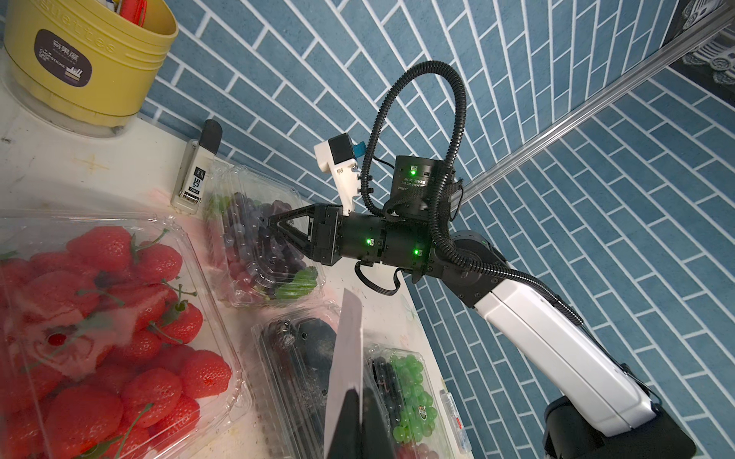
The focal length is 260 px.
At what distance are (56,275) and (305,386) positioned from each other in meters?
0.222

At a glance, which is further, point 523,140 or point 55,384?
point 523,140

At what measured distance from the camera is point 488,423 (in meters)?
0.673

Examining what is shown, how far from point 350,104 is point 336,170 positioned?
27.6cm

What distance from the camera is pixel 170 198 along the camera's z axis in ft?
1.157

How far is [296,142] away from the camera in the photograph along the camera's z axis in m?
0.528

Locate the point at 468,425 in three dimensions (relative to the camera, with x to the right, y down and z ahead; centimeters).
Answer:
(29.9, 45.8, 70.0)

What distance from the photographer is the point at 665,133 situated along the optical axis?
57.6 centimetres

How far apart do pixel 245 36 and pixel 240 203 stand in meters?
0.221

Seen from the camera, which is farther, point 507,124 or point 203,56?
point 507,124

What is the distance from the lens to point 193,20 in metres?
0.326

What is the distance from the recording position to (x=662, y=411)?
248 millimetres

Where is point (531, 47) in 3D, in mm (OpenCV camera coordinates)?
(336, -362, 502)

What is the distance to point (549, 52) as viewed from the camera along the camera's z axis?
0.522m

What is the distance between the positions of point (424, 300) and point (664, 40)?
819mm

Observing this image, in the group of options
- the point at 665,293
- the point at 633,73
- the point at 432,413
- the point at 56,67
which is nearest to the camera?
the point at 56,67

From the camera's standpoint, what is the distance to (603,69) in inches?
23.70

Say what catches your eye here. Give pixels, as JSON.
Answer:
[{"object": "ribbed black conduit", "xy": [461, 106]}]
